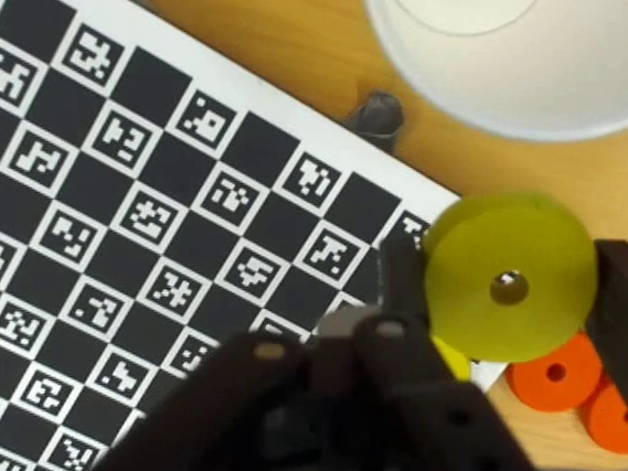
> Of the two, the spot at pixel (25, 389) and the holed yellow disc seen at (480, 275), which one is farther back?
the spot at pixel (25, 389)
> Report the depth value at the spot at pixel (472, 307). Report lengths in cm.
16.6 centimeters
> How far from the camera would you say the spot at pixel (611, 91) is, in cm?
19.4 centimeters
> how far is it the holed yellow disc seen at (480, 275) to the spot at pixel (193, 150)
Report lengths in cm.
13.3 centimeters
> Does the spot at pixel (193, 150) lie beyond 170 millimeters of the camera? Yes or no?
yes
